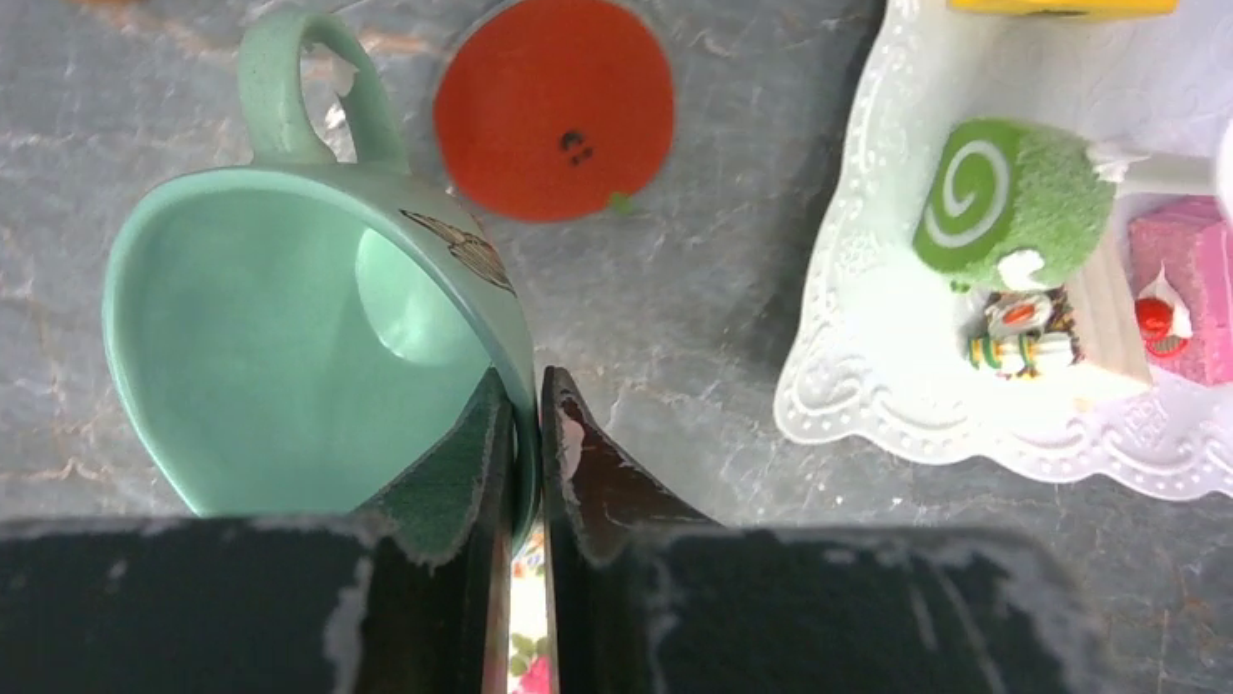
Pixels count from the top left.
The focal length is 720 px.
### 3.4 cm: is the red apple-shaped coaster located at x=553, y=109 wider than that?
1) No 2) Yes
2)

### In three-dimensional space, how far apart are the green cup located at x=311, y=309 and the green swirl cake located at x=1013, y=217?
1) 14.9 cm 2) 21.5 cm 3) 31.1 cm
2)

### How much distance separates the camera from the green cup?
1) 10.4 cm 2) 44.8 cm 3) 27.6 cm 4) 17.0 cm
4)

